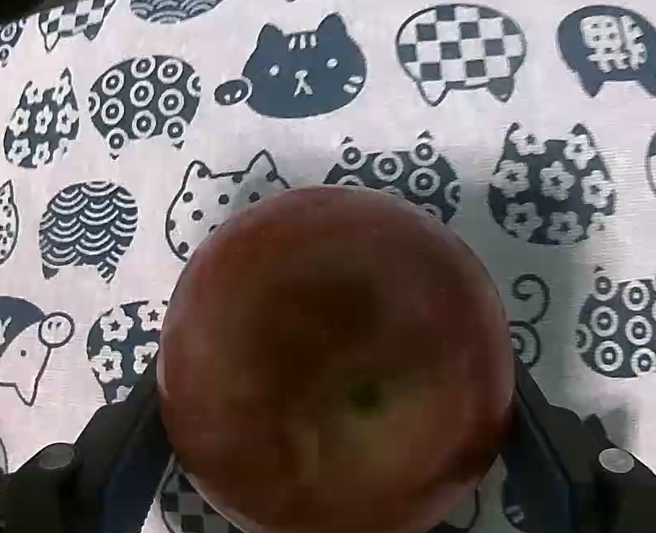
**which of point (113, 13) and point (305, 499) does the camera see from farther away**
point (113, 13)

**Quick one: depth of point (309, 329)? No need to be exact.**
0.08 m

**Range to point (159, 416)? No need to be exact.**
0.09 m

**How far away from the viewer does point (121, 523) sit? No need to be exact.**
0.07 m

**I'd like the distance from the camera to point (636, 365). No need to be exact.**
0.13 m

**how far away is point (649, 423) from the camera in this shot
No need to be exact.**
0.12 m

**How far apart, point to point, are point (121, 523) and point (113, 13)? No need to be exact.**
0.17 m

